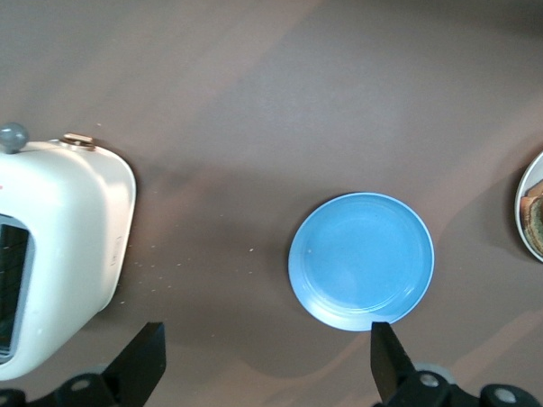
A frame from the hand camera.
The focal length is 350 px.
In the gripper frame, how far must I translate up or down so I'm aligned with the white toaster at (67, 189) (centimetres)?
5.6 centimetres up
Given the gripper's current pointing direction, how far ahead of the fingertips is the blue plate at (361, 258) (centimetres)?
32.8 centimetres
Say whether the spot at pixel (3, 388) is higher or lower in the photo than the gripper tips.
lower
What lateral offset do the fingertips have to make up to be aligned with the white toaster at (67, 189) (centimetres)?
19.6 centimetres to the left
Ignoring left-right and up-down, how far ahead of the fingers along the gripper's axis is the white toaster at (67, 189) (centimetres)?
15.9 centimetres
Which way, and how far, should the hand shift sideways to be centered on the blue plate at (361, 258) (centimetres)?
11.0 centimetres to the right
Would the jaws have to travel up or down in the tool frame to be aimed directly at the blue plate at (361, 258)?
down
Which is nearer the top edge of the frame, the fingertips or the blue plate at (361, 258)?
the blue plate at (361, 258)
